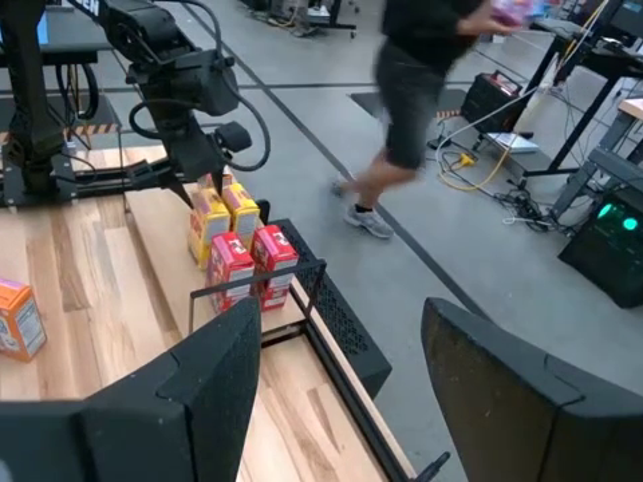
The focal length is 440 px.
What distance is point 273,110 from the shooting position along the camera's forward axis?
3310mm

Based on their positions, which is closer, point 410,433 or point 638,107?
point 410,433

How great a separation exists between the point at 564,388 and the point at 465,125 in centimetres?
389.6

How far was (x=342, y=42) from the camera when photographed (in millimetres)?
4994

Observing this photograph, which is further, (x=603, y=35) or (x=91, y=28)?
(x=603, y=35)

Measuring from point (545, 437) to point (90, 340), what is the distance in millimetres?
709

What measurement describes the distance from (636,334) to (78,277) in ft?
8.49

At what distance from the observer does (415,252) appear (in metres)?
2.39

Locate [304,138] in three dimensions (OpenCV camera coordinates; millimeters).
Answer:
(-123, -724, 3069)

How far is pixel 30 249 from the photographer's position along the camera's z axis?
0.74 meters

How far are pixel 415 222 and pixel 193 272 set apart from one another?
2024mm

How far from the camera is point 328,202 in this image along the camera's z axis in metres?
2.56

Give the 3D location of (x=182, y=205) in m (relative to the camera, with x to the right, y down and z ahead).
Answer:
(-0.279, -0.071, 0.860)

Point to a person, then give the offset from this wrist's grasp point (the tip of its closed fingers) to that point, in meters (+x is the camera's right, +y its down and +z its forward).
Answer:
(418, 93), offset (0.372, -0.599, 1.608)

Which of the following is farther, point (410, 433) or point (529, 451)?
point (410, 433)

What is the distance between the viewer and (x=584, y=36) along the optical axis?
2.58 m

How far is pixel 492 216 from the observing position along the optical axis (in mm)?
2838

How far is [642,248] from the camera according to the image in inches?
90.05
